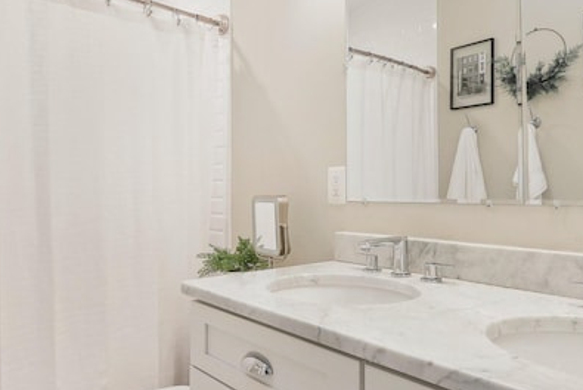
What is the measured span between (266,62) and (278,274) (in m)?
0.94

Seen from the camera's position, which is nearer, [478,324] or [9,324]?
[478,324]

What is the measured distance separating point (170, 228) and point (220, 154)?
40cm

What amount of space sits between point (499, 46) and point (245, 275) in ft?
2.90

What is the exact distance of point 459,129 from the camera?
1184 mm

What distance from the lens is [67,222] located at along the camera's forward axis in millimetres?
1639

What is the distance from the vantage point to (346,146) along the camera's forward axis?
1488 mm

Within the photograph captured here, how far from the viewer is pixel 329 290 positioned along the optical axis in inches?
49.8

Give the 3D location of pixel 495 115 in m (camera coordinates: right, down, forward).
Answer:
(0.52, -0.20, 1.11)

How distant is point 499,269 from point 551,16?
597 mm

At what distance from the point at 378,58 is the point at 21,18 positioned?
1194 millimetres

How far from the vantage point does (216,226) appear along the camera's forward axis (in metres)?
2.04

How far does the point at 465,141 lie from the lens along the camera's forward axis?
1.17 meters

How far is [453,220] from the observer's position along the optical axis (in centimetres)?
120

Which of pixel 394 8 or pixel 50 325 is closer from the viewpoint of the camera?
pixel 394 8

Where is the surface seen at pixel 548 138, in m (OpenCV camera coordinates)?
(0.59, -0.13, 1.01)

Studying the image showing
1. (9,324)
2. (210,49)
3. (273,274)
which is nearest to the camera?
(273,274)

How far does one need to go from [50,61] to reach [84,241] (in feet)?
2.09

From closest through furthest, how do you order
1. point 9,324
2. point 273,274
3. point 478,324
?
point 478,324 < point 273,274 < point 9,324

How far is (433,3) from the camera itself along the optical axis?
1235mm

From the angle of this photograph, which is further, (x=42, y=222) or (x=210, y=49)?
(x=210, y=49)

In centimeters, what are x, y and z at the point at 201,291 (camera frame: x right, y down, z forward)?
(-21, 23, 108)

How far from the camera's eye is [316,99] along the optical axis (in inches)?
62.8
